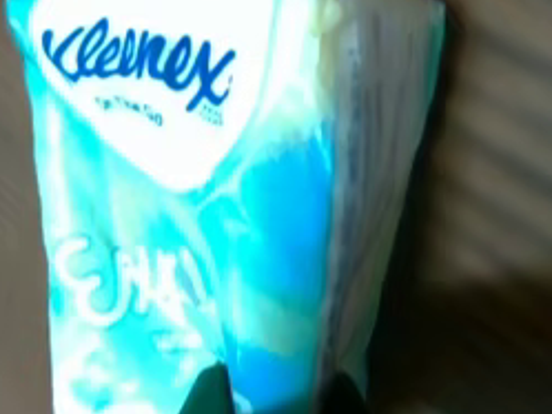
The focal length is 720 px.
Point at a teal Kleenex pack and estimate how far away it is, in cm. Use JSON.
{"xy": [231, 74], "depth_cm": 7.6}
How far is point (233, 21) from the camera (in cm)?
7.5
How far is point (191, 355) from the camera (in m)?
0.090
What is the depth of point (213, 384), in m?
0.076
